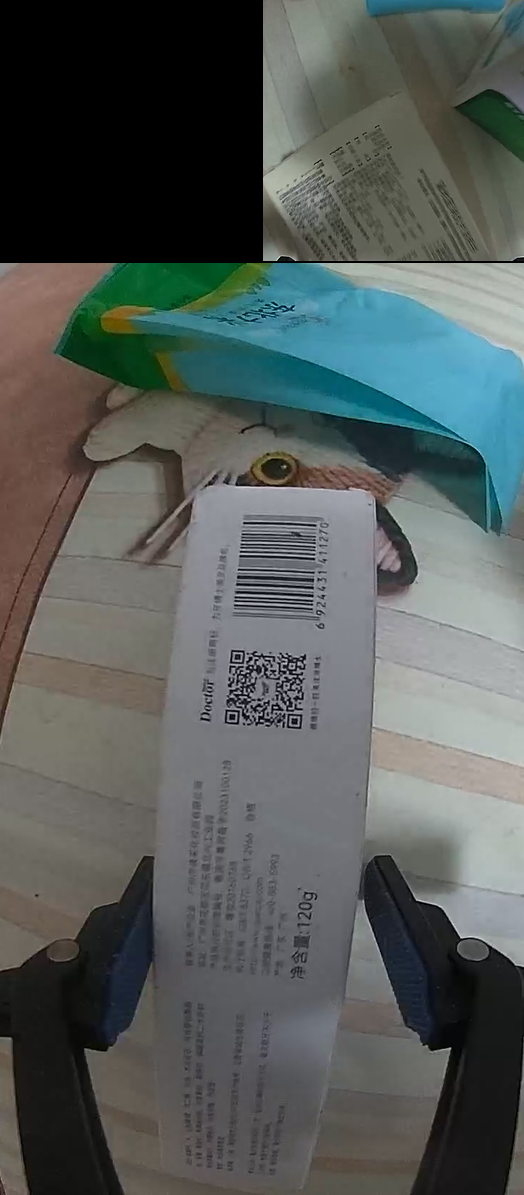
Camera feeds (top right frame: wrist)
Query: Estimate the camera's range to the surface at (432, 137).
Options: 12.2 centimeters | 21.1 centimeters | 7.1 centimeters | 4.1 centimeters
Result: 12.2 centimeters
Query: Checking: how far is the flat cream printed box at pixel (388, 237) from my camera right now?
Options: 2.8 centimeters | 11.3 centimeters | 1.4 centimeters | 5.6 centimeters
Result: 11.3 centimeters
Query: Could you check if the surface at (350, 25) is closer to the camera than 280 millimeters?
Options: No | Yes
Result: Yes
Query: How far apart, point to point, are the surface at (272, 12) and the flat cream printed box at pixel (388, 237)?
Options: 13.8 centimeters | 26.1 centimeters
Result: 13.8 centimeters
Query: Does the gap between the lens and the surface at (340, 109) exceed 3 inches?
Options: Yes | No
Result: Yes
